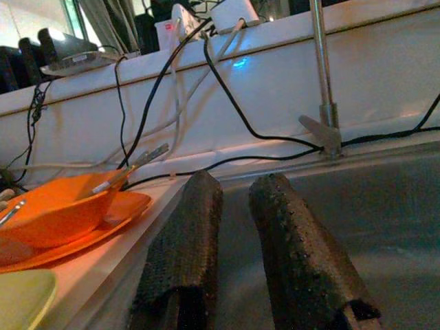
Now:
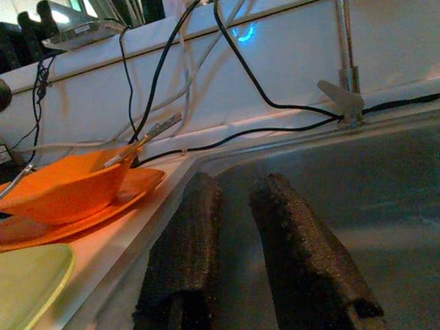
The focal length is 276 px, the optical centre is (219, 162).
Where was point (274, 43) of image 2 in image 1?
[260, 78]
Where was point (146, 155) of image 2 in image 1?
[135, 177]
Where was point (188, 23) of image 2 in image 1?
[180, 56]
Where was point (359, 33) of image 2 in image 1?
[338, 72]
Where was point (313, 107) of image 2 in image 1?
[296, 138]
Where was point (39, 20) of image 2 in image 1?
[39, 45]
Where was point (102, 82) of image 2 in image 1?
[96, 107]
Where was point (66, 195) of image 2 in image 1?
[54, 220]
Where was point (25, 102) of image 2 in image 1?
[19, 123]
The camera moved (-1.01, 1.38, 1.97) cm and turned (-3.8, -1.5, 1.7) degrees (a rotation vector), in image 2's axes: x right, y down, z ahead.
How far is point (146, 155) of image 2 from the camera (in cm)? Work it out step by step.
Same point in image 1: (135, 177)
Lens distortion: small
Without the rotation = (135, 177) rotated by (3.8, 1.5, -1.7) degrees = (143, 161)
Parallax in y = 161 - 155 = 6 px, too small to triangulate
Estimated depth ≈ 53.1 cm
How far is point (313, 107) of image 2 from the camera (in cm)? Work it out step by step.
Same point in image 1: (296, 138)
Lens distortion: small
Without the rotation = (296, 138) rotated by (3.8, 1.5, -1.7) degrees = (303, 117)
Parallax in x = 303 - 313 = -10 px
Pixels from centre = 303 - 219 = 84 px
Depth = (focal length × move right - pixels from centre × move ahead) / parallax = (276 × (-1.01) - 84 × 1.97) / (-10) = (-278.76 - 165.48) / (-10) = -444.24 / (-10) = 44.4 cm
